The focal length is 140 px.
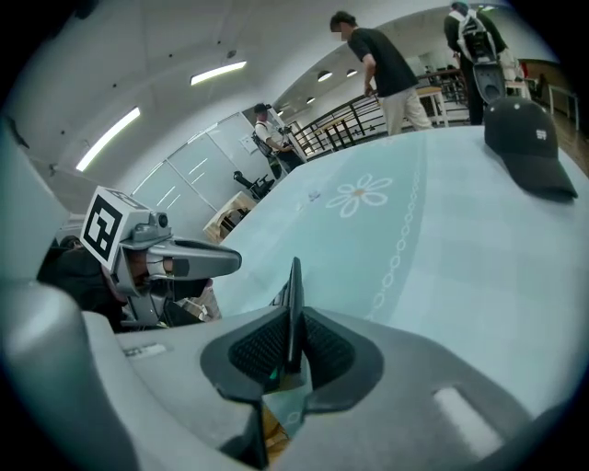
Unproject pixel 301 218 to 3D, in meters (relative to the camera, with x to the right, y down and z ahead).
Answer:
(0.013, -0.047, 0.358)

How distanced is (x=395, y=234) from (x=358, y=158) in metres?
0.364

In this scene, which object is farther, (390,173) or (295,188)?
(295,188)

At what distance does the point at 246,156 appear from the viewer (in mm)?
3047

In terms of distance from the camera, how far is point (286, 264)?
0.270 meters

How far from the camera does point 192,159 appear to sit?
2.346 m

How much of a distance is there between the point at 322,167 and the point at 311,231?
387 millimetres

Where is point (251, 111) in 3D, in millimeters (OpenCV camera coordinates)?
(-1231, -3432, 2953)

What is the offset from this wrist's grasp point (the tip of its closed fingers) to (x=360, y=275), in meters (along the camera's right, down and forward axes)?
(0.091, -0.001, 0.065)

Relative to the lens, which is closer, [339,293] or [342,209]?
[339,293]

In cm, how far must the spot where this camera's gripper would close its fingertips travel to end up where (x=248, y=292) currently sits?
20.4

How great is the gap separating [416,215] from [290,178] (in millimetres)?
663

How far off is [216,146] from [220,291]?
353.7 cm

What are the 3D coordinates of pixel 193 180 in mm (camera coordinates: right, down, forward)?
(-2179, -1186, 2435)

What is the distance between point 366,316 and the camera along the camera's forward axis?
132 mm

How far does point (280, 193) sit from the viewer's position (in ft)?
2.089

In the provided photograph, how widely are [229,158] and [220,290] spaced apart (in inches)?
135.57

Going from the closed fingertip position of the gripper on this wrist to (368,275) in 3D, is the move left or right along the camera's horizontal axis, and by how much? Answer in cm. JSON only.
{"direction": "right", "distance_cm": 10.0}

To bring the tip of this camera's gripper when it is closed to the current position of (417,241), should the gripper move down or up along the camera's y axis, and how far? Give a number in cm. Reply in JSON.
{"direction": "up", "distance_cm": 4.7}

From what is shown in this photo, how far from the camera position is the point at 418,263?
0.133 meters

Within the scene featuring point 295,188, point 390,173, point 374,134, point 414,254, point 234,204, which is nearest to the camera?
point 414,254

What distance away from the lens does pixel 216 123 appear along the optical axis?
2.465 metres

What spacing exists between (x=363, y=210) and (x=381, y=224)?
54 mm

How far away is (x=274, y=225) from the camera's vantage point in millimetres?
422

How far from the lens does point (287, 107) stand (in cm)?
457.3

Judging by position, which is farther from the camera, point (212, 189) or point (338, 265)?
point (212, 189)

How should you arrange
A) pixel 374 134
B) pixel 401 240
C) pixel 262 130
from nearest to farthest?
pixel 401 240 < pixel 262 130 < pixel 374 134
